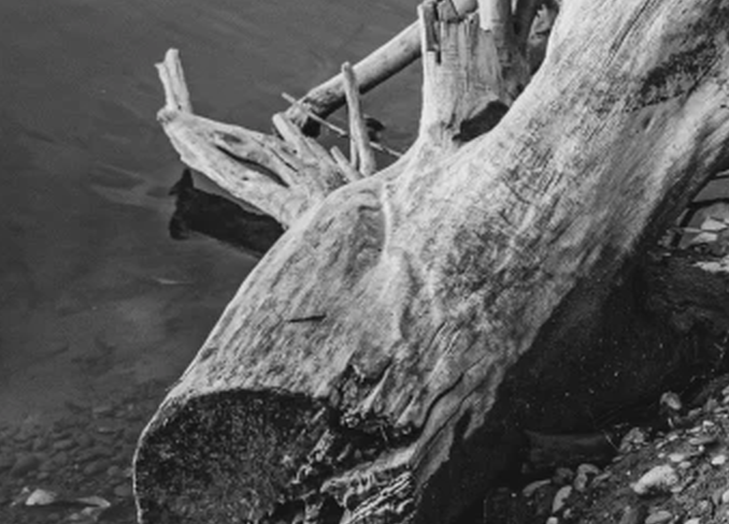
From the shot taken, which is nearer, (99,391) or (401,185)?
(401,185)

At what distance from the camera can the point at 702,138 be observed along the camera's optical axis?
4.94 meters

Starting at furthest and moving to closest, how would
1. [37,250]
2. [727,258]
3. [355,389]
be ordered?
[37,250], [727,258], [355,389]

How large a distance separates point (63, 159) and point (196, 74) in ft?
3.55

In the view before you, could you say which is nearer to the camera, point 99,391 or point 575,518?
point 575,518

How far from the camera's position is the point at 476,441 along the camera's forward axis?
4.60 metres

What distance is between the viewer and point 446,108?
5492 millimetres

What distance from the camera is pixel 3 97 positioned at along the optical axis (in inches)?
334

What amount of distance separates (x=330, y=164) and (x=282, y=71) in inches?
86.3

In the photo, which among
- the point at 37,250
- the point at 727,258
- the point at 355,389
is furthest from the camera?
the point at 37,250

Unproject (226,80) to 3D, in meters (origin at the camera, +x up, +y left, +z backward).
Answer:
(1.11, 0.84, -8.48)

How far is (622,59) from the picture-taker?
5.00 metres

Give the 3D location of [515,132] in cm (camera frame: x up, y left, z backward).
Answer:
(47, -54, -496)

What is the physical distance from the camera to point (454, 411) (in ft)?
14.8

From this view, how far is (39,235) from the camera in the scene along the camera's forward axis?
24.1 feet

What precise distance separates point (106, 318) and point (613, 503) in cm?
288

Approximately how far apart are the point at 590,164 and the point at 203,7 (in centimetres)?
490

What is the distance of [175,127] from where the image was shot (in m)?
7.32

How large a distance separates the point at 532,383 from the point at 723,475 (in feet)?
2.30

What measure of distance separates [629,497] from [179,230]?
3.33 meters

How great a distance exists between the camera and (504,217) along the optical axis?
477cm

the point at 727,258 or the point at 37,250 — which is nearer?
the point at 727,258

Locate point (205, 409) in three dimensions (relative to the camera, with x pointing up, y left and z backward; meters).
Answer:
(-0.46, 0.50, -4.47)
